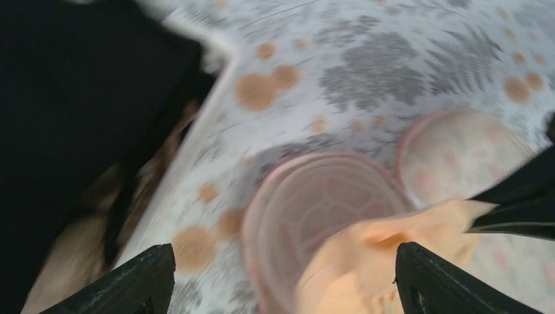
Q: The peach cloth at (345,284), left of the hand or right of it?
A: right
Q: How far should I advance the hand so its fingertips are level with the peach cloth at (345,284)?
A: about 6.2 cm
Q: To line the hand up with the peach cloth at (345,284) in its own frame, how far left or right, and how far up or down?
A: right 4.2 cm; down 8.5 cm
